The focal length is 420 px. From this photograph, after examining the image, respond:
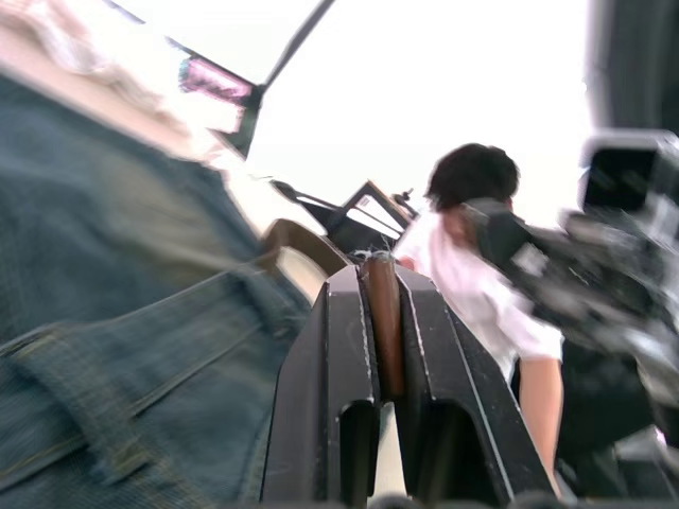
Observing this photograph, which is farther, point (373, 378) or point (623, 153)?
point (623, 153)

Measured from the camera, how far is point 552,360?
0.88 meters

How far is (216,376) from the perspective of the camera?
0.21 metres

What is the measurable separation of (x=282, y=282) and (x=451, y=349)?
31.6 centimetres

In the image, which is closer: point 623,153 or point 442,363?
point 442,363

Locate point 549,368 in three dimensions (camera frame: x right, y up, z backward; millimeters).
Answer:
(453, -248, -884)

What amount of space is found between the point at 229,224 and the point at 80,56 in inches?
8.95

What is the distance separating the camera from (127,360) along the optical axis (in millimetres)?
174

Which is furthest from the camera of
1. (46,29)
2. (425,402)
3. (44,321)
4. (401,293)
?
(46,29)

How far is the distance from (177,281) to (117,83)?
12.62 inches

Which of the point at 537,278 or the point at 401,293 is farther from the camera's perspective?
the point at 537,278

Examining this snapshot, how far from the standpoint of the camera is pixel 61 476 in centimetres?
12.4

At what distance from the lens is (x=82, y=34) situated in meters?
0.42

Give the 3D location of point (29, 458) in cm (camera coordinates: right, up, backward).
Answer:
(-9.1, -6.1, -12.2)

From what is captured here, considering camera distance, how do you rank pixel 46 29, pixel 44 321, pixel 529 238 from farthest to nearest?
pixel 46 29 → pixel 529 238 → pixel 44 321

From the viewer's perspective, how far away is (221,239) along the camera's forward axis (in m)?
0.37

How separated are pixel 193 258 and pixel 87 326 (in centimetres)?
12.4

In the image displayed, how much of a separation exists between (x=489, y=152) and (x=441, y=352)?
928 mm

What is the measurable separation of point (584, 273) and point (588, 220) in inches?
1.08

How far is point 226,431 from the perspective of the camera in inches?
7.22

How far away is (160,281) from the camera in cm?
23.9

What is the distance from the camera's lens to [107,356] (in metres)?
0.17

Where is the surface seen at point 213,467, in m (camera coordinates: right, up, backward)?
(-0.048, -0.084, -0.162)
